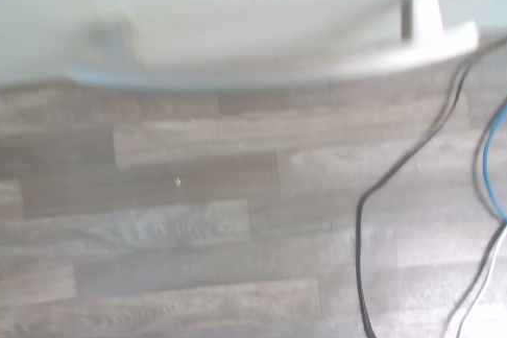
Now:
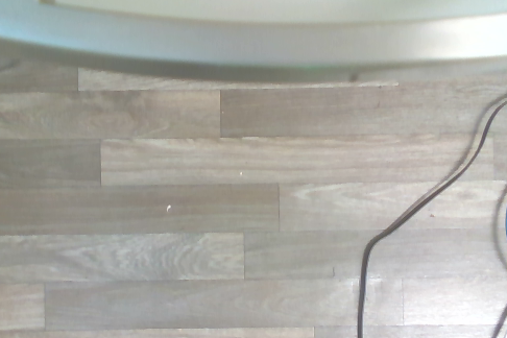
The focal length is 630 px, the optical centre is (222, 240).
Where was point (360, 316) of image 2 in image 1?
[358, 263]
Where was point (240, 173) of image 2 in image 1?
[240, 145]
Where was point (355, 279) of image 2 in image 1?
[351, 230]
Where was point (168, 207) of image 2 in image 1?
[178, 181]
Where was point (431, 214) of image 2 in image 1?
[415, 167]
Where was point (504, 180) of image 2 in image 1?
[479, 131]
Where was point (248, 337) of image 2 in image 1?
[259, 291]
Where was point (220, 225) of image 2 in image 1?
[226, 193]
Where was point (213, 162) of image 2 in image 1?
[214, 136]
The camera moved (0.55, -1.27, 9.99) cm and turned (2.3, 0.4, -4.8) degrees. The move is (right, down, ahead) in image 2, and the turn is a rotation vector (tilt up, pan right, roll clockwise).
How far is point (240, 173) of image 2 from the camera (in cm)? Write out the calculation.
Match in image 1: (240, 145)
Lens distortion: small
With the camera's turn undone = (240, 145) rotated by (-2.3, -0.4, 4.8) degrees = (242, 172)
Parallax in x = 242 − 240 = 2 px, too small to triangulate
Estimated depth ≈ 88.2 cm
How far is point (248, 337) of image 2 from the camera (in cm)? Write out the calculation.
Match in image 1: (259, 291)
Lens distortion: small
With the camera's turn undone = (259, 291) rotated by (-2.3, -0.4, 4.8) degrees = (249, 319)
Parallax in y = 319 − 337 = -18 px
Pixels from centre = 319 − 240 = 79 px
Depth = (focal length × move down − pixels from centre × move ahead) ÷ parallax = (630 × (-1.27) − 79 × 9.99) ÷ (-18) = (-800.1 − 789.21) ÷ (-18) = -1589.31 ÷ (-18) = 88.3 cm
